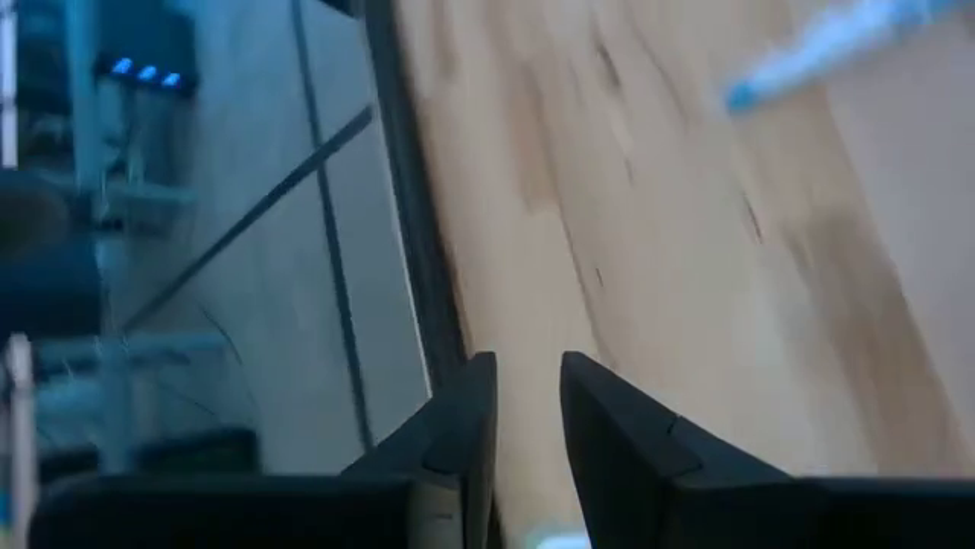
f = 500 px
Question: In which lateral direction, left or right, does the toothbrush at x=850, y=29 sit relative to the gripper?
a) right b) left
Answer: a

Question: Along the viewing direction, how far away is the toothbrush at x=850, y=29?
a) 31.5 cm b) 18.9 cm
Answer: b

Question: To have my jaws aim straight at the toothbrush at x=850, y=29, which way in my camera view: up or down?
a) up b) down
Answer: a

